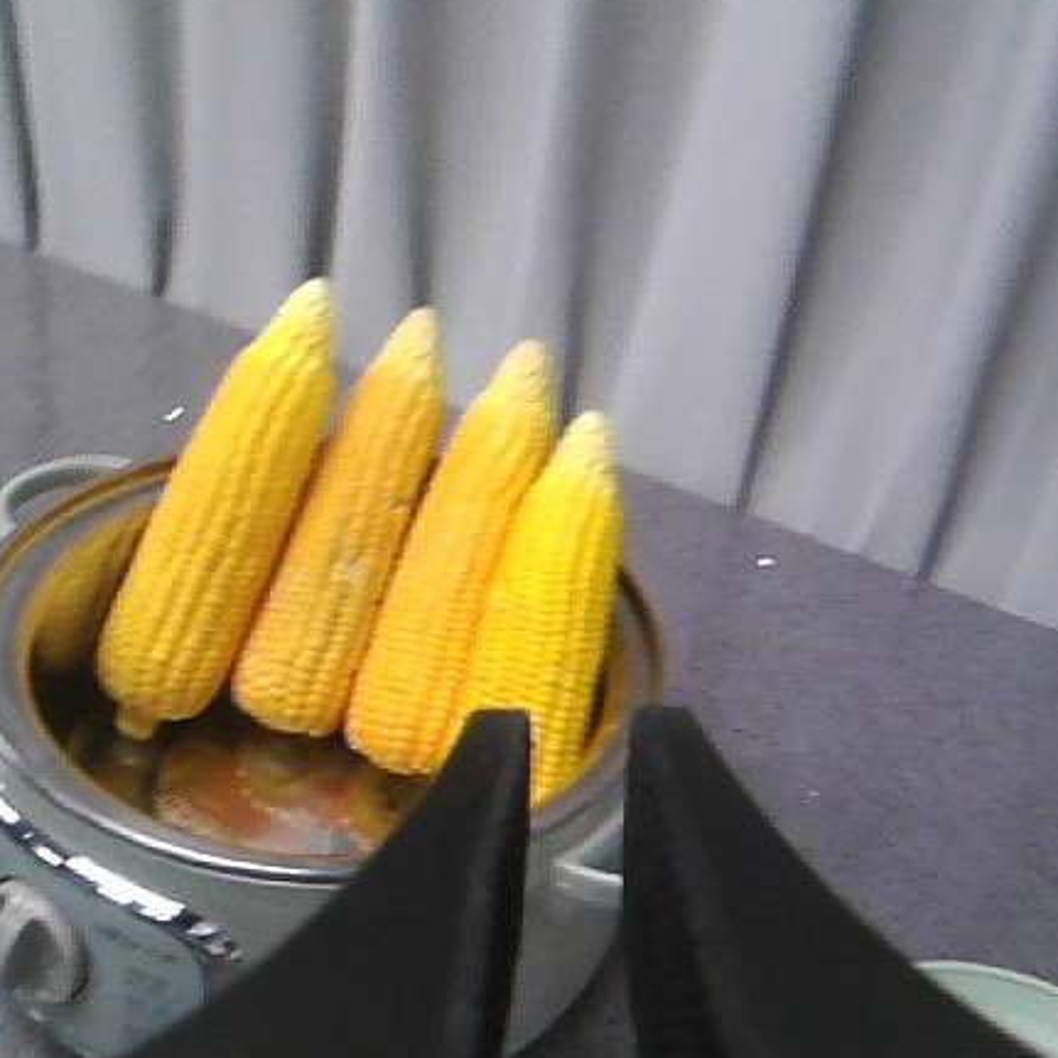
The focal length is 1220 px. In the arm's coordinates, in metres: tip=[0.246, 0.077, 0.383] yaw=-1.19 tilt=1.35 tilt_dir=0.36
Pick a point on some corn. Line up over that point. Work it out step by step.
Corn: at (209, 546)
Where the gripper would land: below the picture
Gap right in the picture ≈ -0.110 m
Gap up in the picture ≈ 0.277 m
Picture right, in the arm's axes = (cos(yaw), sin(yaw)) = (cos(-1.19), sin(-1.19)) = (0.372, -0.928)
Picture up, in the arm's axes = (-sin(yaw), cos(yaw)) = (0.928, 0.372)
Move = gap right · picture right + gap up · picture up = -0.110 · (0.372, -0.928) + 0.277 · (0.928, 0.372) = (0.216, 0.205) m
Target = tip + move = (0.246, 0.077) + (0.216, 0.205) = (0.462, 0.282) m
Length of the move = √(0.216² + 0.205²) = 0.298 m
Lined up to begin with (within 0.02 m)? 0.298 ≥ 0.02, so no
